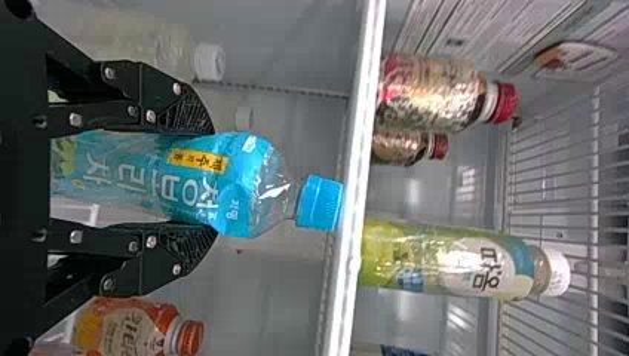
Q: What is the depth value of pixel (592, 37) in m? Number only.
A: 0.316
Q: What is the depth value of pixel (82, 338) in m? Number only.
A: 0.345
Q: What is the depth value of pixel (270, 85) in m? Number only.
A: 0.541
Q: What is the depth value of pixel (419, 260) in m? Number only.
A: 0.247
